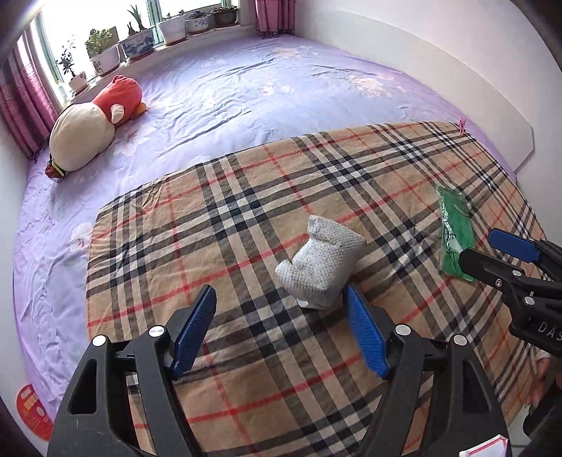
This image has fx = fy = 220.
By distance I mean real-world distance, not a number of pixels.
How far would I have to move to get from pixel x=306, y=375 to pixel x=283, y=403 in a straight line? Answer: 2.2 cm
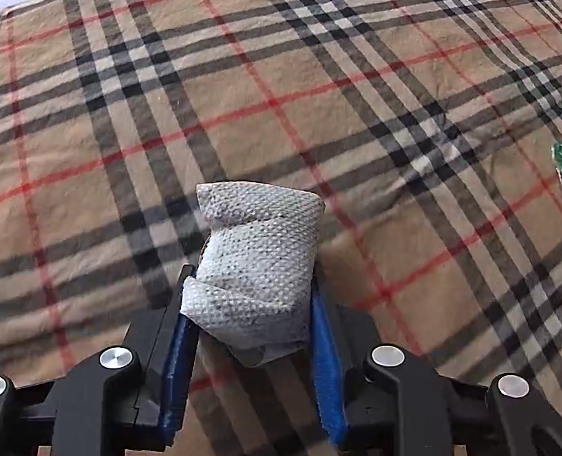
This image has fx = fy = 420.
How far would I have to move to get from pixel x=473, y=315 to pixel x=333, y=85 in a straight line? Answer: 11.1 cm
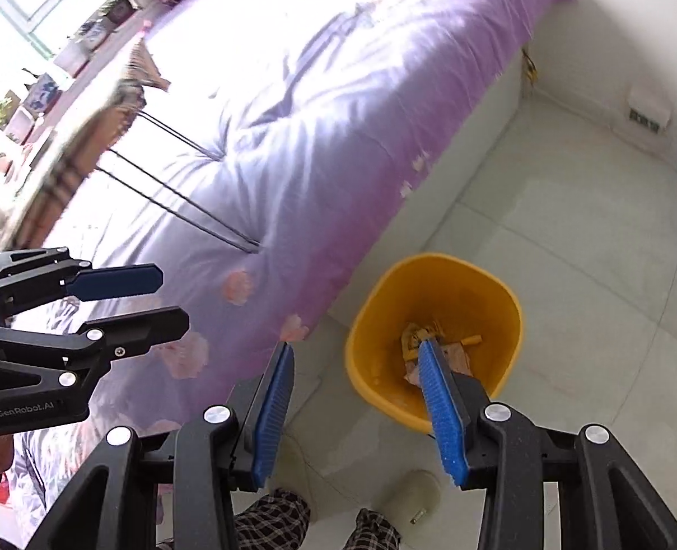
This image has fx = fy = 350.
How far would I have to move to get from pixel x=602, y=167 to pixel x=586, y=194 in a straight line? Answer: 13.2 cm
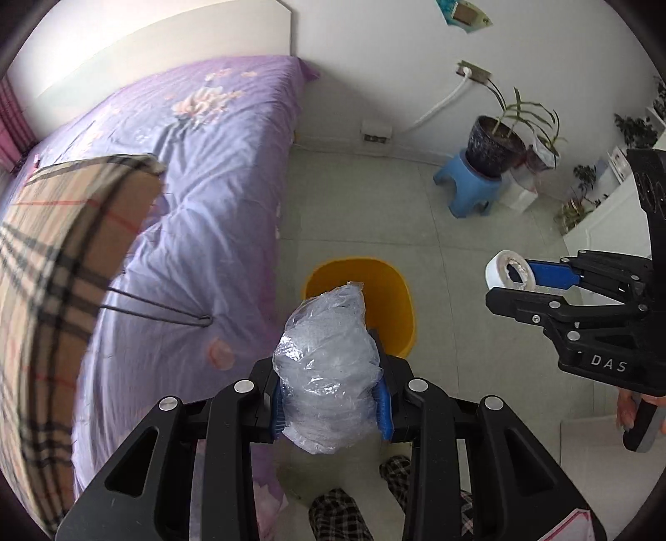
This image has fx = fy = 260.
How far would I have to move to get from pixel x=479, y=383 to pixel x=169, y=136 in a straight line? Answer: 127.3 cm
